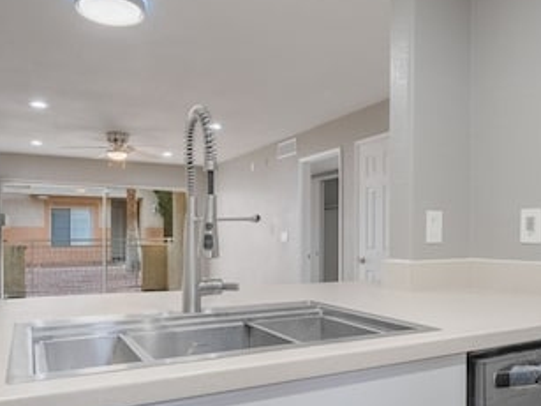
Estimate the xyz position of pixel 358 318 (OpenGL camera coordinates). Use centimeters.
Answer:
(24, -31, -122)

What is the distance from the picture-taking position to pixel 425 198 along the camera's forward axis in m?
1.75

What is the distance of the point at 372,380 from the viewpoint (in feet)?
2.75

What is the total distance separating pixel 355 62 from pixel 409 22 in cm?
176

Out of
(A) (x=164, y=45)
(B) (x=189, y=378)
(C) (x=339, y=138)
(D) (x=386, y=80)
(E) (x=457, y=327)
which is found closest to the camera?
(B) (x=189, y=378)

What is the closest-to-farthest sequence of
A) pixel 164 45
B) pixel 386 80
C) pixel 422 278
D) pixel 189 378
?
pixel 189 378 < pixel 422 278 < pixel 164 45 < pixel 386 80

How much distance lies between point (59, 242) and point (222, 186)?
8.70ft

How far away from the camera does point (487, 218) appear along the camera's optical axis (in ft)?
5.88

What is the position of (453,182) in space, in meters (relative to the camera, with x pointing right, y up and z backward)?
(0.73, 0.07, -1.83)

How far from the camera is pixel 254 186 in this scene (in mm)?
6802

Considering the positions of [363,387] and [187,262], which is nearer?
[363,387]

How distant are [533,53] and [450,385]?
131 cm

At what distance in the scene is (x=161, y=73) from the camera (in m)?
3.74

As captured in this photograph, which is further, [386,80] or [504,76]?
[386,80]

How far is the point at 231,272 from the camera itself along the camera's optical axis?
748 cm

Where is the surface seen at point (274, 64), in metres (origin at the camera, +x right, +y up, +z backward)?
(0.03, 1.01, -3.53)

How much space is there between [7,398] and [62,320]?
570 millimetres

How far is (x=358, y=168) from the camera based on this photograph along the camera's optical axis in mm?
4692

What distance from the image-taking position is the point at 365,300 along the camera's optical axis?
56.9 inches

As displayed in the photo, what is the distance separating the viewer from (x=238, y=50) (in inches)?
128

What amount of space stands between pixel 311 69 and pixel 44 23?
1.83 m

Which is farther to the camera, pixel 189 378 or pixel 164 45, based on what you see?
pixel 164 45

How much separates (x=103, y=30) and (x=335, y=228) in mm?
3788
